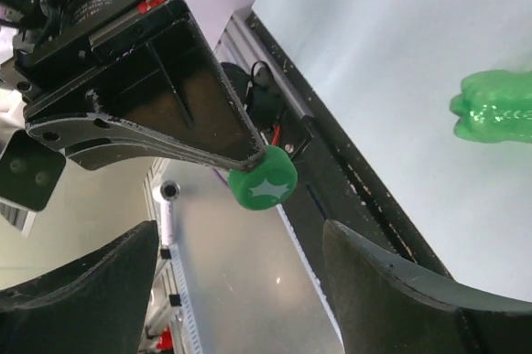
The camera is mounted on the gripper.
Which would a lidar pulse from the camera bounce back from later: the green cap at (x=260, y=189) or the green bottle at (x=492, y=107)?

the green bottle

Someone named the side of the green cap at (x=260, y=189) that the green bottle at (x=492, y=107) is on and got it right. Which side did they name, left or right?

right

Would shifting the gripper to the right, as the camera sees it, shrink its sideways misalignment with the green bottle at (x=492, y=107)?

yes

